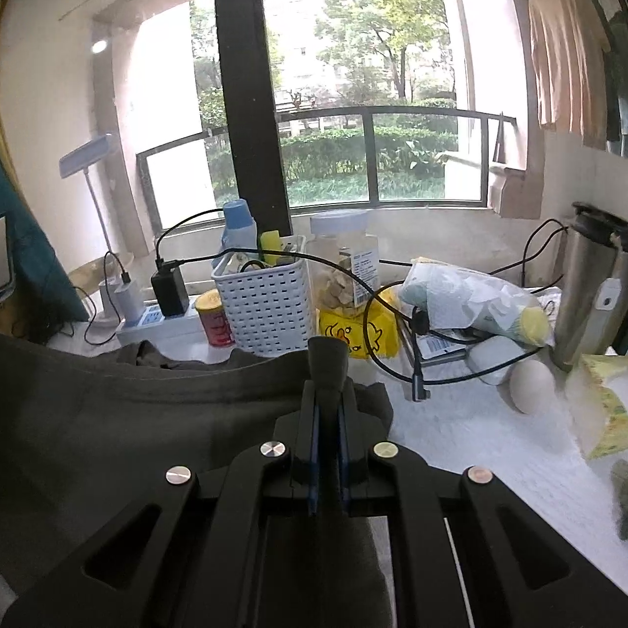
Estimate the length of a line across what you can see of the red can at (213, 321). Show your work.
True size ~ 7.2 cm
Edges: (204, 293), (222, 346)
Size in pixels = sqrt((222 - 204)**2 + (346 - 293)**2) = 56 px
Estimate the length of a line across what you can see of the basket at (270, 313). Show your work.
True size ~ 9.3 cm
Edges: (224, 309), (310, 294)
Size in pixels = sqrt((310 - 224)**2 + (309 - 294)**2) = 87 px
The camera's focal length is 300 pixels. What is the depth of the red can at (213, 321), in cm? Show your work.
Distance = focal length * true size / size in pixels = 300 * 7.2 / 56 = 38.6 cm
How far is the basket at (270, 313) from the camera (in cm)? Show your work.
Distance = focal length * true size / size in pixels = 300 * 9.3 / 87 = 32.1 cm
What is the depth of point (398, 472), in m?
0.069
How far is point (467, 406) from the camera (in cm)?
24.7
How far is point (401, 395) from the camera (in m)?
0.274
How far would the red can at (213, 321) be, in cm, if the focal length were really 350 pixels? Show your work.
Distance = focal length * true size / size in pixels = 350 * 7.2 / 56 = 45.0 cm
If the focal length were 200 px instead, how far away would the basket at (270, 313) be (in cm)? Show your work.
Distance = focal length * true size / size in pixels = 200 * 9.3 / 87 = 21.4 cm
